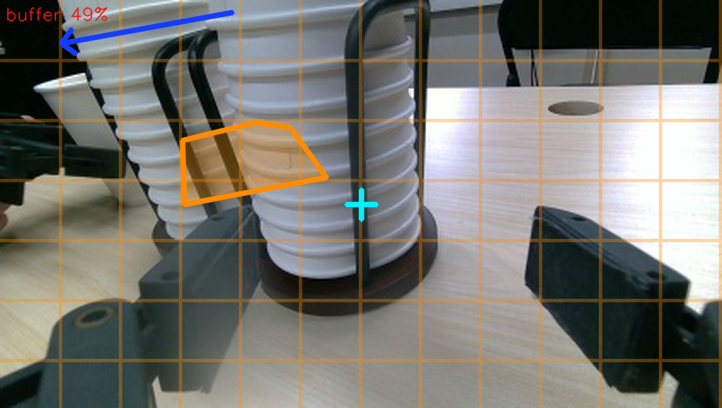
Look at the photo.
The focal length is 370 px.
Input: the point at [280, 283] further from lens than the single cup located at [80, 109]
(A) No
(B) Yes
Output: (A)
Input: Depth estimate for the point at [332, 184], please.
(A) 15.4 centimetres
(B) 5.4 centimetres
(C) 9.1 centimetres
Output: (A)
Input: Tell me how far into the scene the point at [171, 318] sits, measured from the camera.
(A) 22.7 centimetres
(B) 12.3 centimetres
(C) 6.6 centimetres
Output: (C)
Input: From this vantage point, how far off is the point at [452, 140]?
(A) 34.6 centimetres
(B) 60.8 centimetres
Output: (A)
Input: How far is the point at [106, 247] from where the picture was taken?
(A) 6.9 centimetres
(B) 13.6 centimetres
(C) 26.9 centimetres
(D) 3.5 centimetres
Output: (C)
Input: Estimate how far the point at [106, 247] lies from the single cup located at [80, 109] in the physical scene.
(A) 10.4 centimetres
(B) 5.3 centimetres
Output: (A)
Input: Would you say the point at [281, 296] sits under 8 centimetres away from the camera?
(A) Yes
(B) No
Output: (B)
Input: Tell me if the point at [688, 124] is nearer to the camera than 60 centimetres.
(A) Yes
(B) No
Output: (A)
